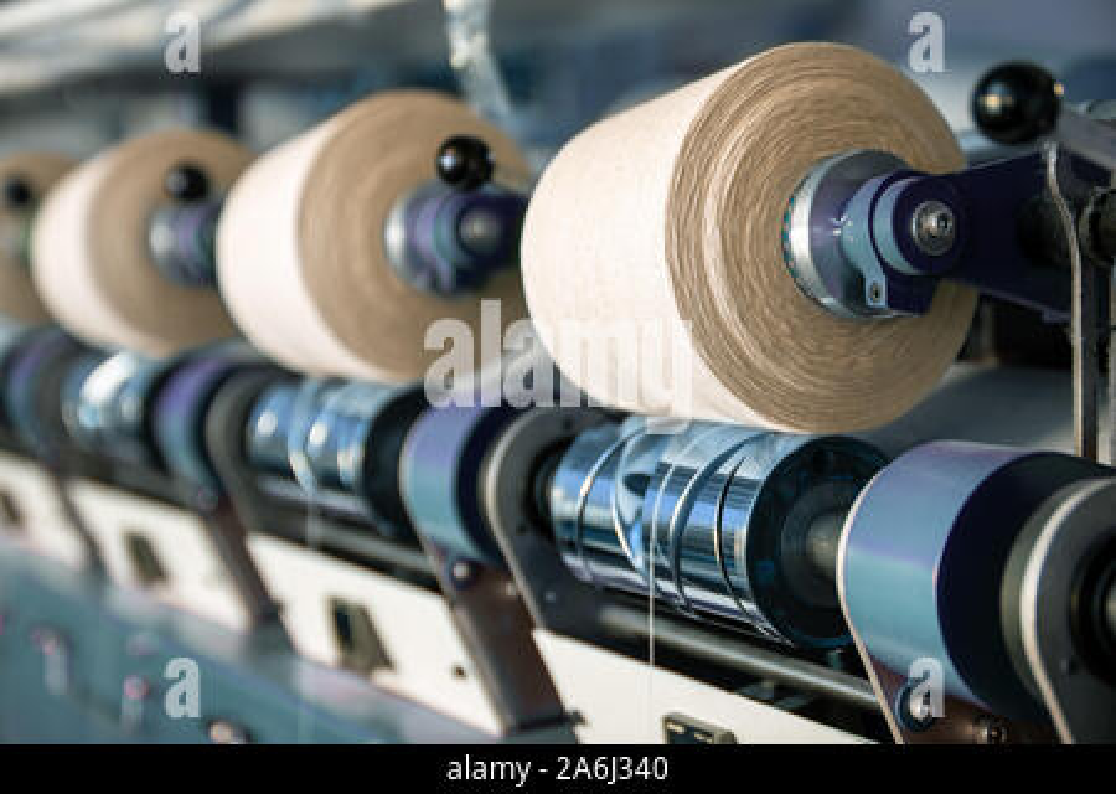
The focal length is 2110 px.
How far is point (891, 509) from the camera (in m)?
1.003
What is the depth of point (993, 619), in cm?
97.3
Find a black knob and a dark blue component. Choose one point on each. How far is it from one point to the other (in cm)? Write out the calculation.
Black knob: pixel (1018, 102), depth ≈ 92.4 cm
Dark blue component: pixel (978, 239), depth ≈ 105.4 cm
Gap across the image ≈ 5.1 cm
Depth gap = 105.4 - 92.4 = 13.0 cm
Straight-line distance = √(gap across the image² + depth gap²) = √(5.1² + 13.0²) = 14.0 cm
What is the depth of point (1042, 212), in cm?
105.5
